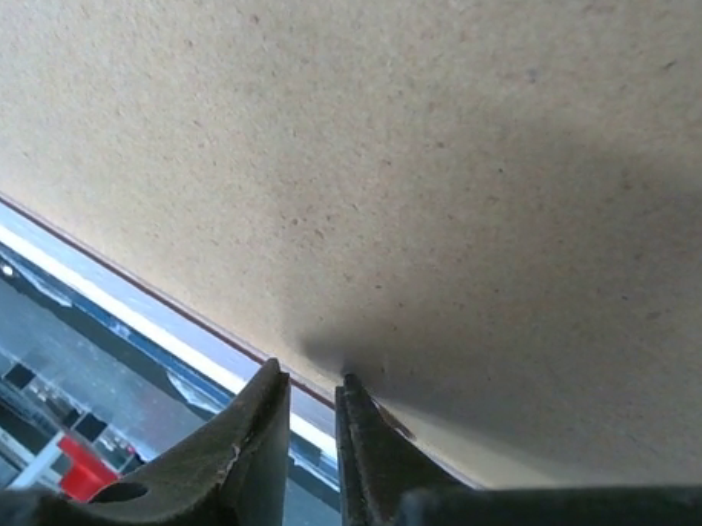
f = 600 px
Give the depth of the white strip near column 71, row 258 relative to the camera. [centimeters] Answer in JSON.
Answer: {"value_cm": 18.6}
So is the white strip near column 71, row 258 left of the fingers, or right of them? Answer in JSON.
Answer: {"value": "left"}
